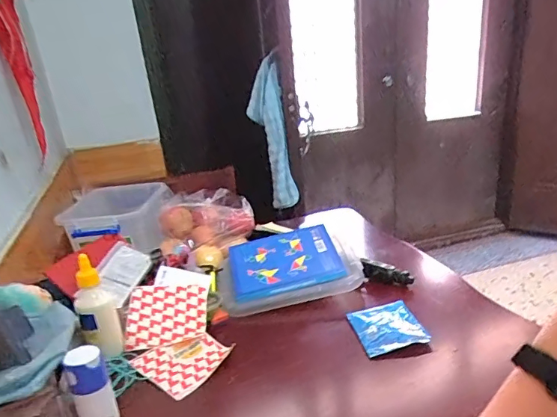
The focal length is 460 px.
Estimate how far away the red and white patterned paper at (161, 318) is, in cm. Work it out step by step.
Endpoints: (125, 318), (207, 318)
Actual span ~ 14.6 cm
Apparent span = 207 - 125 = 82 px
Depth = focal length * actual span / apparent span = 460 * 14.6 / 82 = 81.9 cm
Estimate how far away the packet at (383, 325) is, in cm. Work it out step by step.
Endpoints: (346, 314), (430, 340)
Actual span ~ 15.6 cm
Apparent span = sqrt((430 - 346)**2 + (340 - 314)**2) = 88 px
Depth = focal length * actual span / apparent span = 460 * 15.6 / 88 = 81.5 cm
